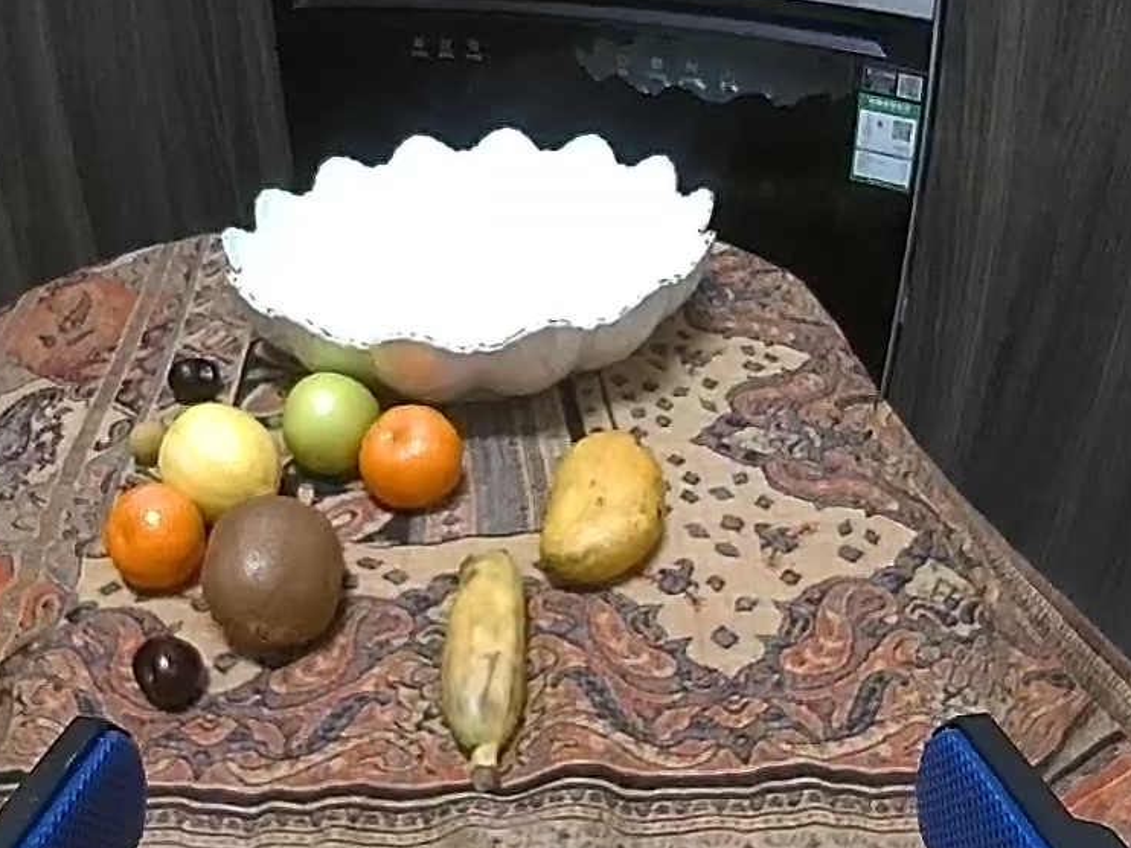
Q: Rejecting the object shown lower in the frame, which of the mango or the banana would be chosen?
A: the mango
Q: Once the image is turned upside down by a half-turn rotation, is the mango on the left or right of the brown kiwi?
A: left
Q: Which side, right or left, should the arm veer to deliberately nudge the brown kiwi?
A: left
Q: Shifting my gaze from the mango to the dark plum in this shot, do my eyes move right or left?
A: left
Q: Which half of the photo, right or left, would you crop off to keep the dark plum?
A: right
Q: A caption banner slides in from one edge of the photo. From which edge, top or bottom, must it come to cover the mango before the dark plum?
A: top
